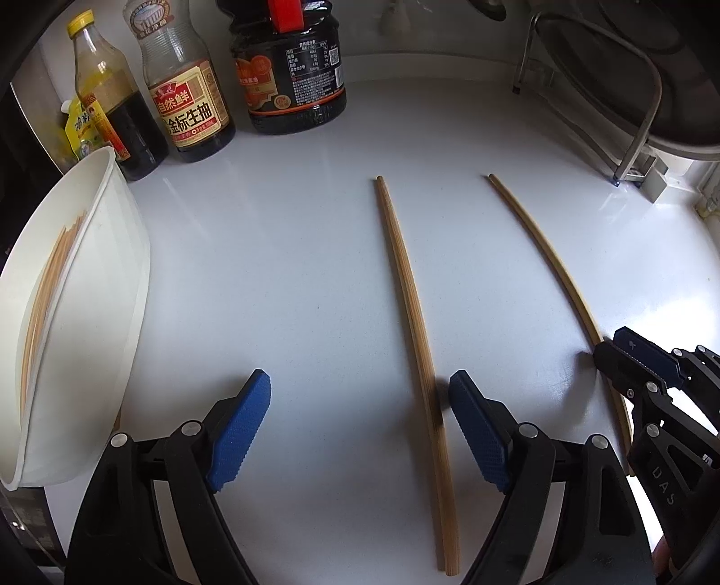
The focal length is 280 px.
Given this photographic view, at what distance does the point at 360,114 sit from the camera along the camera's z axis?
0.23 metres

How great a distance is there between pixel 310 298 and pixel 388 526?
0.12 m

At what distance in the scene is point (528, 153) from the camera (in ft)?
0.66

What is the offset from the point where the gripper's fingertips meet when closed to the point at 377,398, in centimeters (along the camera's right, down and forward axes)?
(0.8, 1.0, -1.1)

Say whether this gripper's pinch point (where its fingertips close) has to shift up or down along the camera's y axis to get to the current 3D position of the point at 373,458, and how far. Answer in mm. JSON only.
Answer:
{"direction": "down", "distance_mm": 35}

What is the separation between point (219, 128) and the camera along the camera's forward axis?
0.671ft

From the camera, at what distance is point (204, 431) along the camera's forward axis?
0.07 metres

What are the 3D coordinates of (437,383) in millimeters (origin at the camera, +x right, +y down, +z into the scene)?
(36, 38, 121)

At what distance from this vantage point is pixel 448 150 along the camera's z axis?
19.8cm

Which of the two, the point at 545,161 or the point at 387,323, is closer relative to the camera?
the point at 387,323

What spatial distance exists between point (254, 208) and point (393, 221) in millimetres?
99

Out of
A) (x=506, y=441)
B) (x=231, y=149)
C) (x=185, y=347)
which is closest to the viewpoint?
(x=506, y=441)

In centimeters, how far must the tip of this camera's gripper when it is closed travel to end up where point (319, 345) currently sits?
2.4

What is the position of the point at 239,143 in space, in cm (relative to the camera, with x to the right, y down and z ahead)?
(-12.1, -15.8, 22.5)

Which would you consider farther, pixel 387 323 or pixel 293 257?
pixel 293 257

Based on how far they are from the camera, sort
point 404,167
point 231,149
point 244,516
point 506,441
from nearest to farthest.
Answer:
point 506,441 < point 244,516 < point 404,167 < point 231,149

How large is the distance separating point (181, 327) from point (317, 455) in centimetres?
10.7

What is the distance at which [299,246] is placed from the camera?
0.524 feet

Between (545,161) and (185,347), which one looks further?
(545,161)

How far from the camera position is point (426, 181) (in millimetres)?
181

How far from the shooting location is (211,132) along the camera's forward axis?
0.20m

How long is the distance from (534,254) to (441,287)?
0.07m

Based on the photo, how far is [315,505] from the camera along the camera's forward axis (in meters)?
0.10

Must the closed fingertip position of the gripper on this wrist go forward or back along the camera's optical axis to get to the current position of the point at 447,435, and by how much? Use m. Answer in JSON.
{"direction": "back", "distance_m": 0.021}

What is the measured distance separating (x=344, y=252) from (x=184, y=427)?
12.0 cm

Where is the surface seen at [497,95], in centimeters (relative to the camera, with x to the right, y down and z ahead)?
(18.8, -28.1, 26.5)

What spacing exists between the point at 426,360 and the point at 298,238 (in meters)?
0.10
